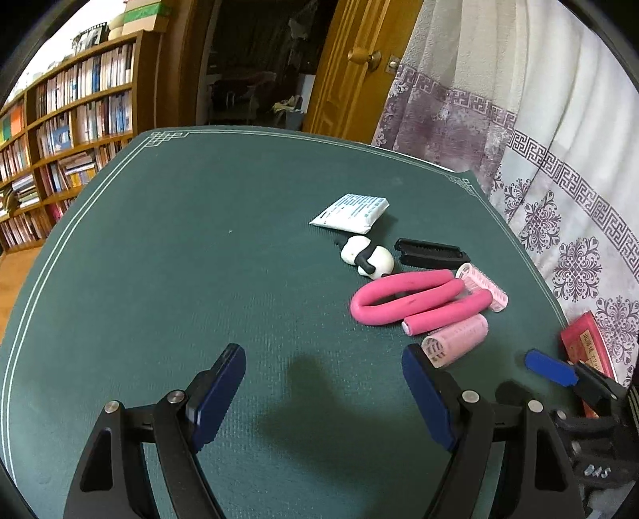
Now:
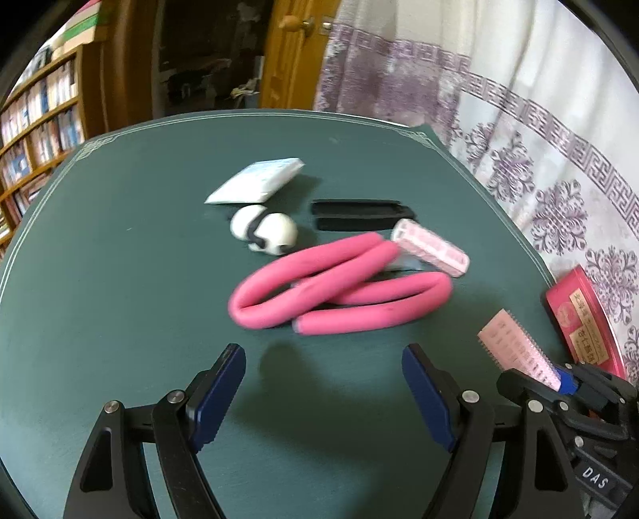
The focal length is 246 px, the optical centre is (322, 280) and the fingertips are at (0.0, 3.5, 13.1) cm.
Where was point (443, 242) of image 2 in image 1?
[491, 283]
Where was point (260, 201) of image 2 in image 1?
[363, 233]
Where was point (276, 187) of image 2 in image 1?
[373, 222]
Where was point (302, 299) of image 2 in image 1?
[407, 307]
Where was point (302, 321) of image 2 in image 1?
[408, 322]
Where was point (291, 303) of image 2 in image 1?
[399, 308]
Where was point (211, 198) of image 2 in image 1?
[316, 221]
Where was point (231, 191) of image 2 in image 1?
[337, 219]
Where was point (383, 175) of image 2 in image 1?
[442, 221]
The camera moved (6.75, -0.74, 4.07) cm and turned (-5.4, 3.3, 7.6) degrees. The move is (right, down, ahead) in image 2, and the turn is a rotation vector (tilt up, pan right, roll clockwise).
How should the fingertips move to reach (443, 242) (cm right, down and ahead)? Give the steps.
Match in image 1: (491, 283)
Lens distortion: too large to triangulate
Estimated depth ~ 18.9 cm
Right of the camera ~ 10.2 cm
Down from the camera ~ -3.2 cm
Offset = (right, down, depth) - fingertips = (10.2, -3.2, 18.9) - (0.0, 3.5, 13.1) = (10.2, -6.7, 5.8) cm
Between the fingers? no
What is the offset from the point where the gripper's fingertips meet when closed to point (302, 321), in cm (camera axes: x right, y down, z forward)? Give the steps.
Match in image 1: (408, 322)
Lens distortion: small
With the camera's turn undone = (408, 322) rotated by (5.4, -3.3, -7.6) degrees = (395, 288)
Shift in x = 395 - 302 = 93 px
Pixels from centre = 395 - 322 = 73 px
Depth = (focal length * move right - pixels from centre * move ahead) / shift = (246 * 6.75 - 73 * 4.07) / 93 = (1660.5 - 297.11) / 93 = 1363.39 / 93 = 14.7 cm
Right of the camera = (x - centre x) * depth / focal length = (302 - 322) * 14.7 / 246 = -1.2 cm
Down from the camera = (y - centre y) * depth / focal length = (321 - 280) * 14.7 / 246 = 2.4 cm
Offset = (right, down, depth) - fingertips = (-1.2, 2.4, 14.7) - (0.0, 3.5, 13.1) = (-1.2, -1.1, 1.6) cm
Between the fingers? no
